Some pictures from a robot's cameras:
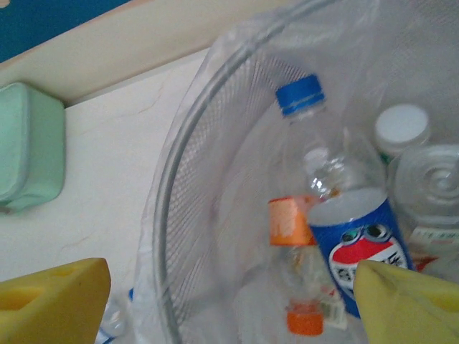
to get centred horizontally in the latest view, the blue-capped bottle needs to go left.
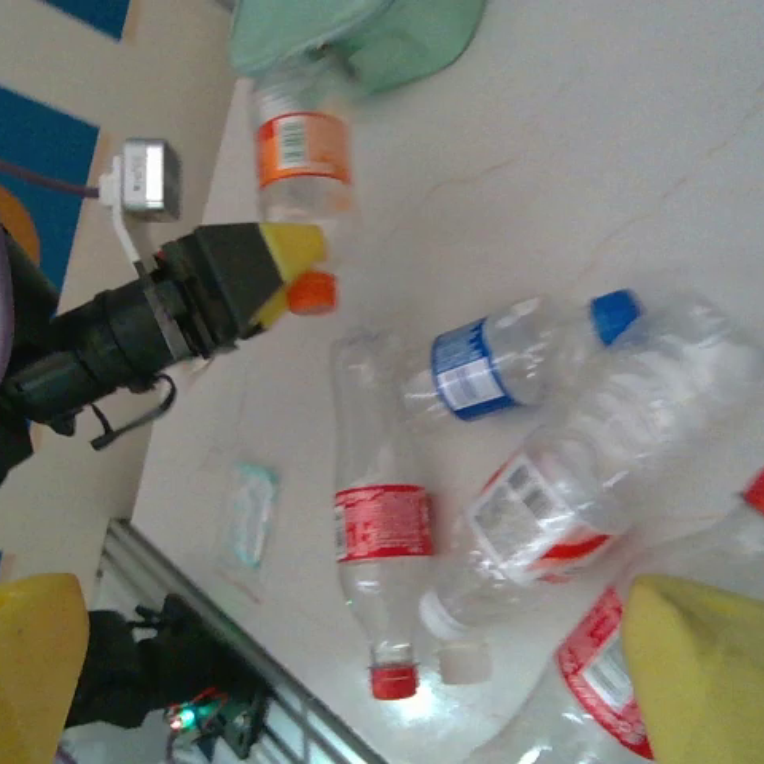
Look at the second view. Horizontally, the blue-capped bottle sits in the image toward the right.
